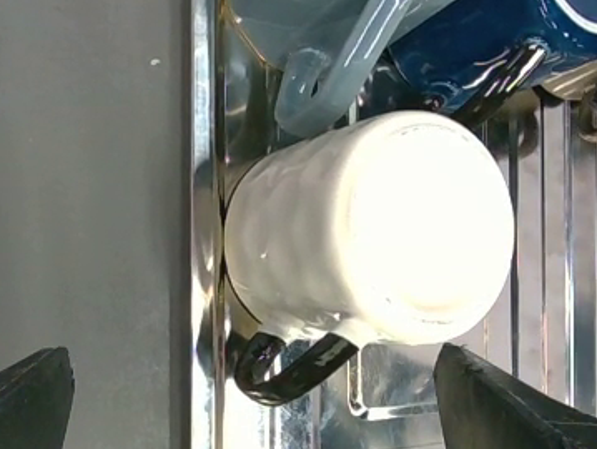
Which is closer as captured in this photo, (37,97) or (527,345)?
(37,97)

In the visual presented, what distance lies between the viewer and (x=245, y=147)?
0.292 metres

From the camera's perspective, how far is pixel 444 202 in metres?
0.233

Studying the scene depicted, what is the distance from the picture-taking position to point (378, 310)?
21.8 cm

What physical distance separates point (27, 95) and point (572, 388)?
0.331m

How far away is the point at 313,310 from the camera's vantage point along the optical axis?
0.232 metres

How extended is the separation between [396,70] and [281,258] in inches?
5.63

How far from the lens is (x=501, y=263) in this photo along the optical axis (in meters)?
0.245

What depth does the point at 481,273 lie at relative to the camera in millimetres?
239

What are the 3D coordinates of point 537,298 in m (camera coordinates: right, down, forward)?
(0.135, 0.043, 0.376)

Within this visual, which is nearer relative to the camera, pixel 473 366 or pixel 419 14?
pixel 473 366

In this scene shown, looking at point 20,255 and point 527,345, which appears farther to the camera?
point 527,345

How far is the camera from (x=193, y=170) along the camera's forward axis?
0.275 meters

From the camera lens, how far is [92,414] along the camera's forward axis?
24.8 cm

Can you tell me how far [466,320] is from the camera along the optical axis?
23.6 centimetres

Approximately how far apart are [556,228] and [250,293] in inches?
8.17

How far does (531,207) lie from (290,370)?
0.204 metres

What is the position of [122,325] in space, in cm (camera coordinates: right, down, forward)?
(-7.2, 4.1, 25.8)

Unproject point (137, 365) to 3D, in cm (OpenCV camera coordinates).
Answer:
(-6.6, 5.8, 26.0)

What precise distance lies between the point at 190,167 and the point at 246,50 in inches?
2.41

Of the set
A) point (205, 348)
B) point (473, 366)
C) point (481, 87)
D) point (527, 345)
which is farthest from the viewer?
point (527, 345)

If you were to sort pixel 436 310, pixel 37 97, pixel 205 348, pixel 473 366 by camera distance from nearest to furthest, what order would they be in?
pixel 473 366 < pixel 436 310 < pixel 37 97 < pixel 205 348

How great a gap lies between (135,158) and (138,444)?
11.8 centimetres
